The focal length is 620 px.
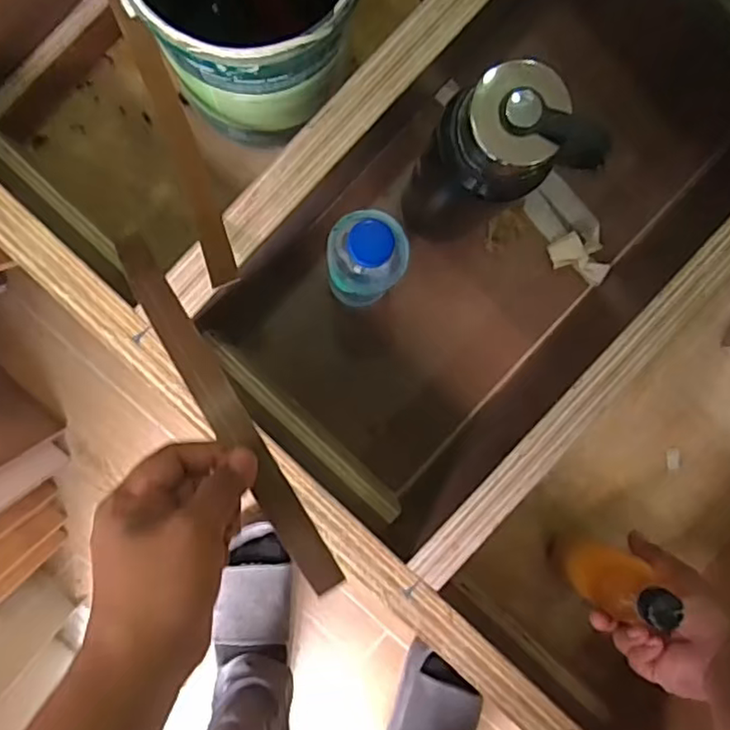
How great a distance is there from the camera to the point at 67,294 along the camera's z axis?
479mm

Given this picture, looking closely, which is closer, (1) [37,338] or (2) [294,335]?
(2) [294,335]

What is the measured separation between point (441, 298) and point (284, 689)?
506 mm

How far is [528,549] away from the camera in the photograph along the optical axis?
651mm

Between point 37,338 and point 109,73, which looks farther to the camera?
point 37,338

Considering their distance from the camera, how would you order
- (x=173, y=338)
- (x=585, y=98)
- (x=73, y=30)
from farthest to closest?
(x=585, y=98)
(x=73, y=30)
(x=173, y=338)

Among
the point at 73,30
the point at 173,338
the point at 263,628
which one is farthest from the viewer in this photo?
the point at 263,628

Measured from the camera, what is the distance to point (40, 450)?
2.516 feet

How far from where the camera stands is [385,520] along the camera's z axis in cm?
60.2

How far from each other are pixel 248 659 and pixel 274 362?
15.31 inches

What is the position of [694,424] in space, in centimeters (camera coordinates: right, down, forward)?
(35.2, 6.3, 66.6)

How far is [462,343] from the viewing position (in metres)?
0.65

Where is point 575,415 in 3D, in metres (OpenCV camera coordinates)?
(0.173, 0.042, 0.514)

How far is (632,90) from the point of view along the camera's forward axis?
2.079ft

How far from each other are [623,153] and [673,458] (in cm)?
32.6

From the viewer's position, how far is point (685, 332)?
26.03 inches

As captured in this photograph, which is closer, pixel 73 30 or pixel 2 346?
pixel 73 30

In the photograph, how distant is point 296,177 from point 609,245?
0.35m

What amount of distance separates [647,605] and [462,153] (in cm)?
36.6

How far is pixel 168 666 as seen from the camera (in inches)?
11.83

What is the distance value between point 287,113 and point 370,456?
1.132ft

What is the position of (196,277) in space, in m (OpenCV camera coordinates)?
(-0.131, -0.067, 0.483)

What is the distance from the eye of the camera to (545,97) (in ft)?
1.26
